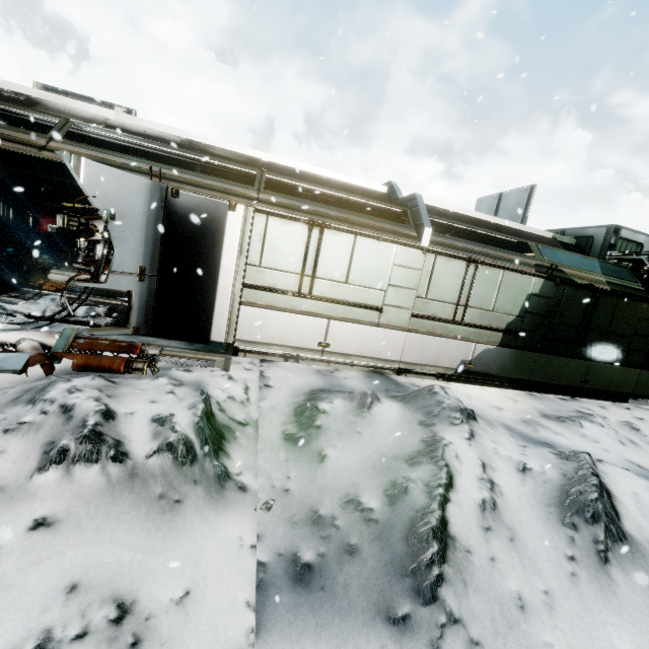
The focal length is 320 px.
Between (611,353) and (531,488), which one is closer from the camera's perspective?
(531,488)

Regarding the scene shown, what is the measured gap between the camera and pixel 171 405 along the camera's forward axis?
12.1 ft

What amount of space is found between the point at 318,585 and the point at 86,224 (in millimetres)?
13297

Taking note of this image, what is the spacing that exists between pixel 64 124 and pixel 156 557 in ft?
24.1

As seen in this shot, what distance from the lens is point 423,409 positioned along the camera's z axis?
499 centimetres

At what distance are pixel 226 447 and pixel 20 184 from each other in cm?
1500

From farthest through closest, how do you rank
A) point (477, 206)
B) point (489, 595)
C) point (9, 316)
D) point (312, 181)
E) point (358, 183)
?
point (477, 206)
point (358, 183)
point (312, 181)
point (9, 316)
point (489, 595)

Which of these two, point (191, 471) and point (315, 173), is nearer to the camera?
point (191, 471)

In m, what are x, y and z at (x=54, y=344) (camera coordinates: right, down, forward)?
(-4.12, 0.30, 4.94)

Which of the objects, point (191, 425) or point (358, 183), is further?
point (358, 183)

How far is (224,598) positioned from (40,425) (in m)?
2.26

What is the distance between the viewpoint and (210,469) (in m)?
3.47

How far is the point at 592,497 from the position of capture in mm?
3773

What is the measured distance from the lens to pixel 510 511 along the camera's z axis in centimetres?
366

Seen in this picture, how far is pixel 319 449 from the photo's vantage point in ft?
13.9

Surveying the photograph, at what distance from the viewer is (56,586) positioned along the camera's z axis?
2.23 metres

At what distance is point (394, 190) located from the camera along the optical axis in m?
9.02

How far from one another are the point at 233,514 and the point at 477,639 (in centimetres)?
233

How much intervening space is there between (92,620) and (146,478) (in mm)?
1089

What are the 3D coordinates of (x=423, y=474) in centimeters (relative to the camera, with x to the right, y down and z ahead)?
(113, 172, 372)

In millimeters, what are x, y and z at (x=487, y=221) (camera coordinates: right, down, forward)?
(5102, -3226, 10172)

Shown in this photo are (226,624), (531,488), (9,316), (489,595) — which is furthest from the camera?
(9,316)

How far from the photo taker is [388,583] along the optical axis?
2.83m
